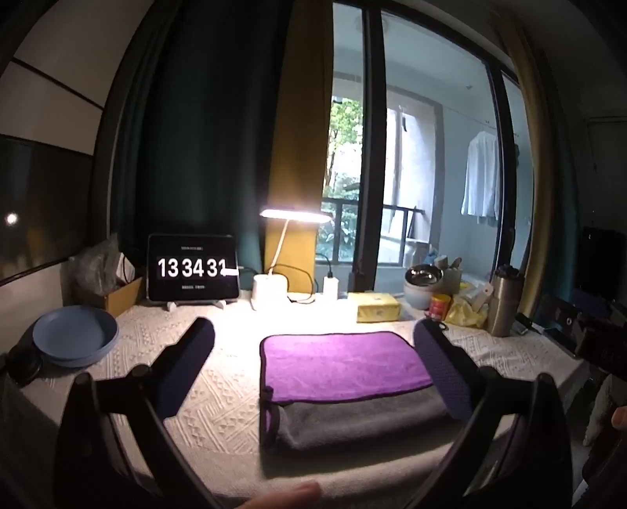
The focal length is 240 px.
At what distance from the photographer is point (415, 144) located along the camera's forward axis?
2.282 metres

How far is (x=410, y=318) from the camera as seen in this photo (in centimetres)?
58.7

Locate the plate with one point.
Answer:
(75, 337)

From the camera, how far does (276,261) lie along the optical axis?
2.147 ft

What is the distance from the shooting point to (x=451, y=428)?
211 mm

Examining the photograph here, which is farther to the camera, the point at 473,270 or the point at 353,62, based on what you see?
the point at 473,270

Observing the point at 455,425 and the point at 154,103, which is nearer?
the point at 455,425

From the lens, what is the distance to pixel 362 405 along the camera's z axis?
0.272 metres

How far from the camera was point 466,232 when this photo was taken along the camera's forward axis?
223.6 centimetres

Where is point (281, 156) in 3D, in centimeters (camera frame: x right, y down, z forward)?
(-7.7, -24.7, 57.7)

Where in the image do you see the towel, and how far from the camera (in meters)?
[345,362], 0.386 meters

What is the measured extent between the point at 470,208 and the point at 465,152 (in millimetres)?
803

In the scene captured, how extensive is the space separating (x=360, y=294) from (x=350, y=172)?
2015 millimetres

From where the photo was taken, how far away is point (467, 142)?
2024mm

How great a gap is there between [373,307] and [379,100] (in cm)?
72.6

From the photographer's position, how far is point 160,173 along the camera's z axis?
549 mm

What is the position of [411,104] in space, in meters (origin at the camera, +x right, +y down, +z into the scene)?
(1.101, -1.632, 2.108)

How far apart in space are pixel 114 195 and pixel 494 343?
3.392ft

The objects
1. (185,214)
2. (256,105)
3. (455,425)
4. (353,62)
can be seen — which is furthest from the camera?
(353,62)
